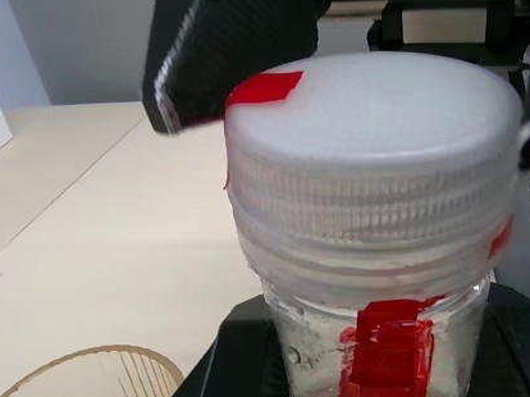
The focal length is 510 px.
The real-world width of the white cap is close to 34 millimetres.
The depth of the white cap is 50 millimetres.
